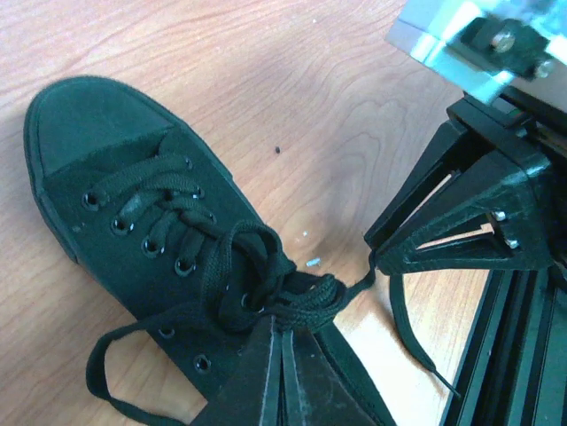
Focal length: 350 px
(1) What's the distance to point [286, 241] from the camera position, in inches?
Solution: Approximately 8.7 inches.
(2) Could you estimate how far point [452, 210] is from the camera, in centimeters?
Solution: Point [452, 210] sits about 15.6 centimeters away.
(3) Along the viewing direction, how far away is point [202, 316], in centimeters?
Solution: It's about 13.6 centimeters away.
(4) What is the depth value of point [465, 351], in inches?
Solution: About 9.1 inches from the camera.
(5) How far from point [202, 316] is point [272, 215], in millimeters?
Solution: Roughly 100 millimeters.
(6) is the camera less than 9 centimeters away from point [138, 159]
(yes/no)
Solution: no
